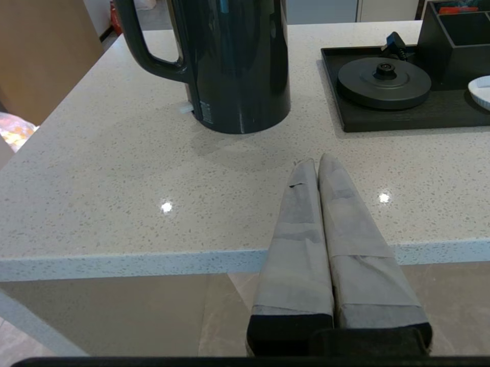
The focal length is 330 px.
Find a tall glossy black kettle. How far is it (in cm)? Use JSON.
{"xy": [230, 67], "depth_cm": 36.8}
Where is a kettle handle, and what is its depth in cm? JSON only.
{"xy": [171, 70], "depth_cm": 36.4}
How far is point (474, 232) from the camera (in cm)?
32.0
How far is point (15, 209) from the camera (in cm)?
35.8
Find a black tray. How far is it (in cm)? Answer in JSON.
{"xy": [450, 110], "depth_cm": 46.7}
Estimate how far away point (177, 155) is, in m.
0.414
